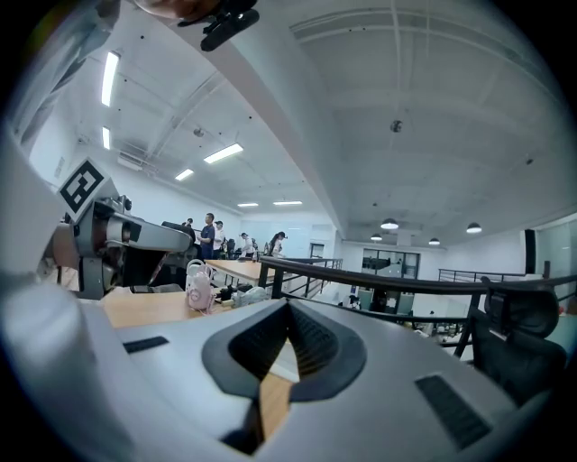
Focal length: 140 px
the point at <282, 227>/the point at <324, 291> farther from lens ... the point at <282, 227>
the point at <303, 281>/the point at <252, 180> farther from lens ... the point at <252, 180>
the point at <350, 173>/the point at <224, 171> farther from lens ... the point at <224, 171>
the point at <172, 178> depth (from camera) ... 4.06 metres
